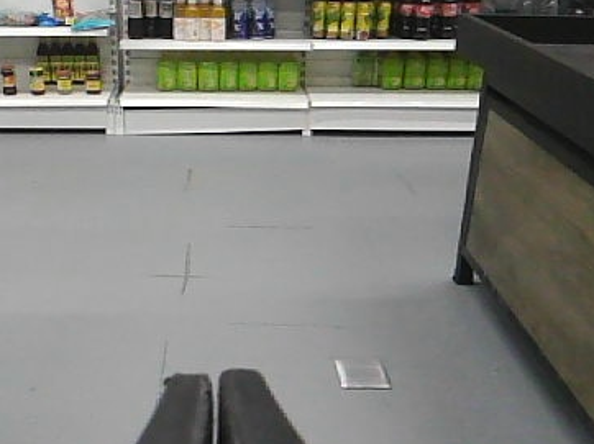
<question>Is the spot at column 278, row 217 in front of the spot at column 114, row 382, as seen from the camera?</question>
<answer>nope</answer>
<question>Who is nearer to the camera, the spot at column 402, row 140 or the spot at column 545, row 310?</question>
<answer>the spot at column 545, row 310</answer>
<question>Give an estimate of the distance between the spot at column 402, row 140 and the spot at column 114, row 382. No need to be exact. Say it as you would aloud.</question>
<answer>two hundred forty centimetres</answer>
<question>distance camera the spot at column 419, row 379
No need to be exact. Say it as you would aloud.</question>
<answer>one hundred ninety-five centimetres</answer>
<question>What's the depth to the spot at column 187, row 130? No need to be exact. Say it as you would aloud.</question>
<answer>three hundred eighty-seven centimetres</answer>
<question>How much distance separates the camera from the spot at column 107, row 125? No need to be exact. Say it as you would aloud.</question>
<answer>three hundred eighty-three centimetres</answer>
